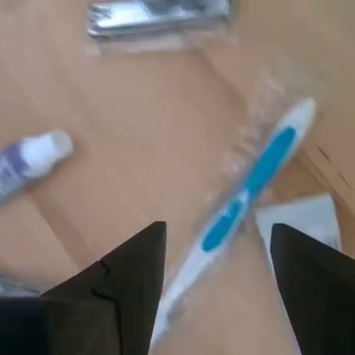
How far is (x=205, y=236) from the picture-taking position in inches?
6.42

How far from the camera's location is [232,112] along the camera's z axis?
0.523ft

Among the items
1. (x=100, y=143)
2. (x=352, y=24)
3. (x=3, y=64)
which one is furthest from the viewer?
(x=3, y=64)

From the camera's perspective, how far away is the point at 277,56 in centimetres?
15.1

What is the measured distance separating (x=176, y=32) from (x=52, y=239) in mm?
142

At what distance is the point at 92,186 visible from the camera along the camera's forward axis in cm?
18.9

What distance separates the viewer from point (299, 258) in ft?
0.266

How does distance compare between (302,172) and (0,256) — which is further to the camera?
(0,256)

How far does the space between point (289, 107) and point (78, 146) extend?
0.395 feet

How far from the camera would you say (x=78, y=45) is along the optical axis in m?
0.189

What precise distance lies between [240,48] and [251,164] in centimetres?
5.8

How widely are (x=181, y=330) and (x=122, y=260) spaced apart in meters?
0.119

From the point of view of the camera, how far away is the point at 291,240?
0.287ft

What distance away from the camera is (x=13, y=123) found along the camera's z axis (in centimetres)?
20.8

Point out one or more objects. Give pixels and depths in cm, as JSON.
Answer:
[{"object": "wrapped white-and-teal toothbrush", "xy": [248, 192], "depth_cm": 15.5}, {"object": "small toothpaste tube", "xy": [11, 170], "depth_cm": 19.2}, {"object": "folded white packet", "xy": [301, 219], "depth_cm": 14.8}]

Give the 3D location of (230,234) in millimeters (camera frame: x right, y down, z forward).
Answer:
(27, 29, 159)

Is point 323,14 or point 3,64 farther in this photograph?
point 3,64

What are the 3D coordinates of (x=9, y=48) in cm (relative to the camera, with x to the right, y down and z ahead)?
(-10.6, -8.2, 20.7)
